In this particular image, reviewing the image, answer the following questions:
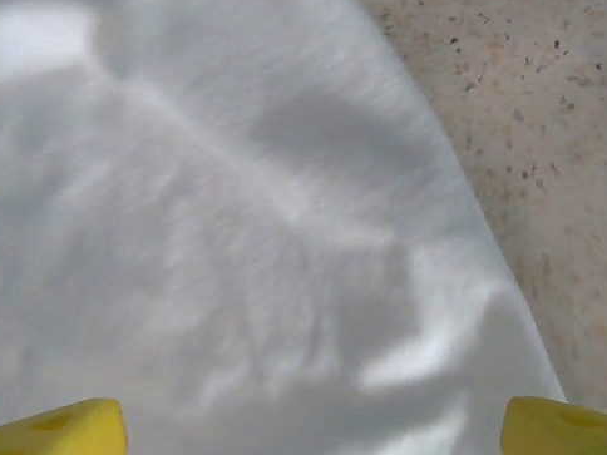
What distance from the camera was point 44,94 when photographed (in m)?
0.21

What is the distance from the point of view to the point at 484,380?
0.524ft

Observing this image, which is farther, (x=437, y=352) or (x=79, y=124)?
(x=79, y=124)

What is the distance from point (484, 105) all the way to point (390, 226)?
48mm

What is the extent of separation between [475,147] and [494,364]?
0.232 ft

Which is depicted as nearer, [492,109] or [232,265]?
[492,109]

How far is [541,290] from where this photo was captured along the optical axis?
0.15 m

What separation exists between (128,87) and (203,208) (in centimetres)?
5.9

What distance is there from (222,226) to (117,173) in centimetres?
5.3

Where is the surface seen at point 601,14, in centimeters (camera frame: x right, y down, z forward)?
(8.7, -6.2, 14.3)

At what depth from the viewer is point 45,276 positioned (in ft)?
0.72

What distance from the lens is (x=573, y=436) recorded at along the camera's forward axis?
7.1 cm

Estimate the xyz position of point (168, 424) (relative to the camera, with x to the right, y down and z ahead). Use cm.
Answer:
(-5.6, 8.2, 20.3)

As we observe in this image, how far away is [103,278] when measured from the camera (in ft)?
0.69

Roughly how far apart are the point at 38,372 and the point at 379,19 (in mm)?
211

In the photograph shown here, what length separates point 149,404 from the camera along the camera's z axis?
0.20 m

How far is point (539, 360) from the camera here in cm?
15.4

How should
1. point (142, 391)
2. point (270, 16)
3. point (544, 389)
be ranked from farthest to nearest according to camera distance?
point (142, 391) > point (270, 16) > point (544, 389)

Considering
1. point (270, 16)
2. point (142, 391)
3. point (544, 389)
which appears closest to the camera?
point (544, 389)

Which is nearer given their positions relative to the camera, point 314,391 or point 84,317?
point 314,391

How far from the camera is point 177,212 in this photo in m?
0.19

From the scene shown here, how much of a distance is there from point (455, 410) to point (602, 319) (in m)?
0.06

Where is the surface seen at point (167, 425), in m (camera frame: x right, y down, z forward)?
(-0.057, 0.083, 0.203)
